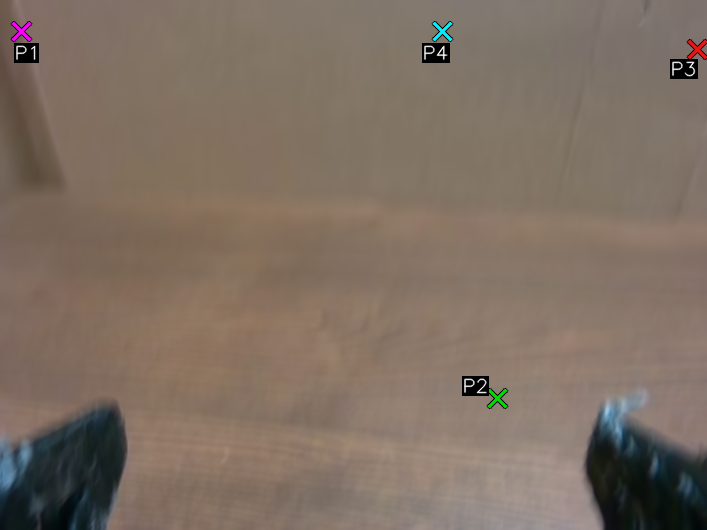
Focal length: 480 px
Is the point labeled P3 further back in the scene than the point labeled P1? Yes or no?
No
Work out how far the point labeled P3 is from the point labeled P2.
About 45.2 centimetres
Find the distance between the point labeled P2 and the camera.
About 32.6 centimetres
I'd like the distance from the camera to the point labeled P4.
About 52.4 centimetres
